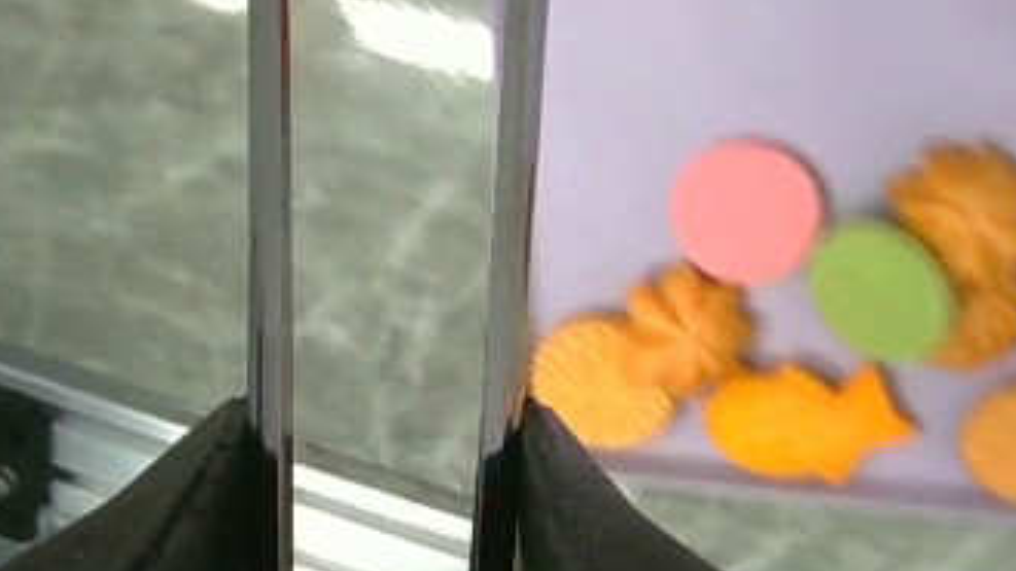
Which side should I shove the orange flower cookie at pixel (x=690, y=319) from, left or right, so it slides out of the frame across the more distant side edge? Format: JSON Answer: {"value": "right"}
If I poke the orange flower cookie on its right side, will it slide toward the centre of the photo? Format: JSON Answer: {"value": "yes"}
